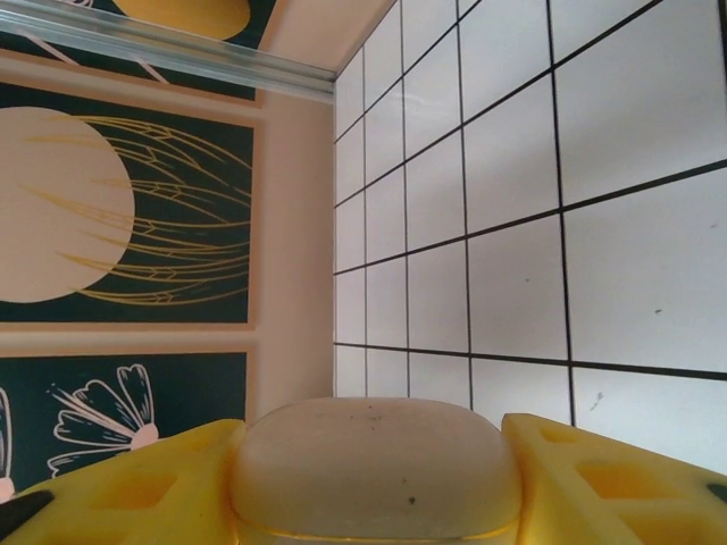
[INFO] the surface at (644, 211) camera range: 24 cm.
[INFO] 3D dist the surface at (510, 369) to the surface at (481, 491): 28 cm.
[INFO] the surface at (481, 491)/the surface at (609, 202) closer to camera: The surface at (481, 491).
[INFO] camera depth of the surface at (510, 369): 33 cm.
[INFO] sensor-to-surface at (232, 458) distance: 8 cm.
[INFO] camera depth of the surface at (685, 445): 22 cm.
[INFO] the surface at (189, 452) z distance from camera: 8 cm.
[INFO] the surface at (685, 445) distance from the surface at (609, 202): 14 cm.
